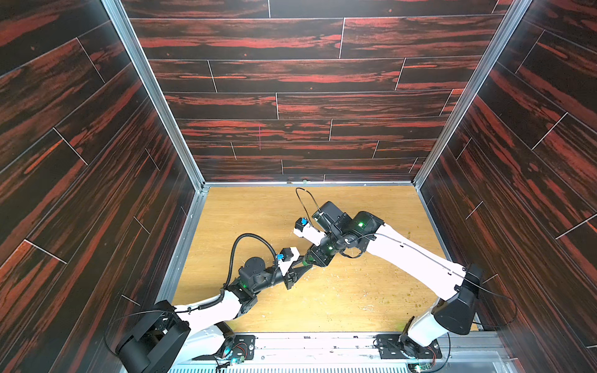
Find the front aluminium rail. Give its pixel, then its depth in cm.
(275, 352), 74.9 cm
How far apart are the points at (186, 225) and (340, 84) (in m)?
0.93
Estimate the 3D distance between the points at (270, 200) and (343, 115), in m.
0.52
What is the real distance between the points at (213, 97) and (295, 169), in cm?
49.1
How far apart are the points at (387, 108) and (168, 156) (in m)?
0.94
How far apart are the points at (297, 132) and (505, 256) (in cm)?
86.8
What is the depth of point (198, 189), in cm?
124.9
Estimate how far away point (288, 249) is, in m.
0.66
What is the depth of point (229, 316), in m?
0.59
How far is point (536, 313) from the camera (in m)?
0.64
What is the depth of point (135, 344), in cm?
43.0
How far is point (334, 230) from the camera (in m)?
0.56
